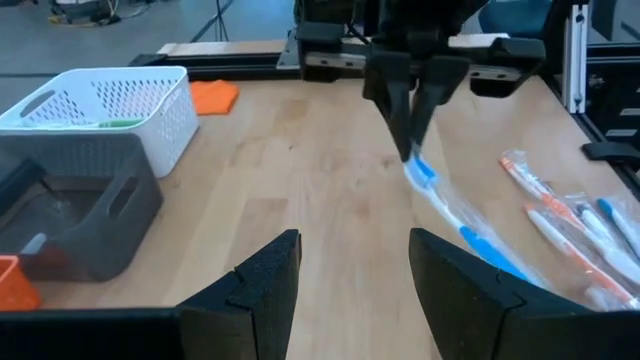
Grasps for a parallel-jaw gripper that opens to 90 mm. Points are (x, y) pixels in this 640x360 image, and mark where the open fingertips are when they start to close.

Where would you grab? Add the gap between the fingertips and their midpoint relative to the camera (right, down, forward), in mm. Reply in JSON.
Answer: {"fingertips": [[393, 188], [507, 248]], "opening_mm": 87, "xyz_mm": [87, 23, 230]}

